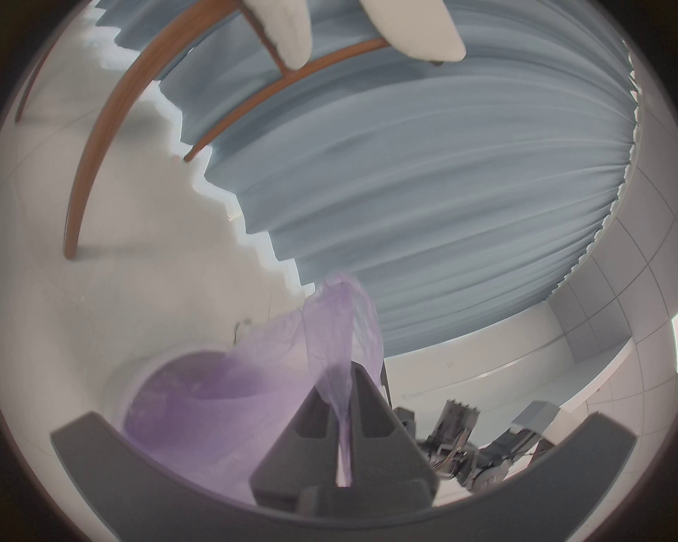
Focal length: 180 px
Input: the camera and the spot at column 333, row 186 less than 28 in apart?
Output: Yes
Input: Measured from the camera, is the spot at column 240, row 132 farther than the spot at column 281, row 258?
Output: No
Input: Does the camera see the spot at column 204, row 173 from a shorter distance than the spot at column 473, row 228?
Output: Yes
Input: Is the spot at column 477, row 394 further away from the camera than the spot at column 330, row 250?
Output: Yes
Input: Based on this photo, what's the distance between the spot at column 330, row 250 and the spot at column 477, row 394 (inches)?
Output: 102.0 in
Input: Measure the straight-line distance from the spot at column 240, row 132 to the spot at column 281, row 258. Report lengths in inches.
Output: 19.2 in
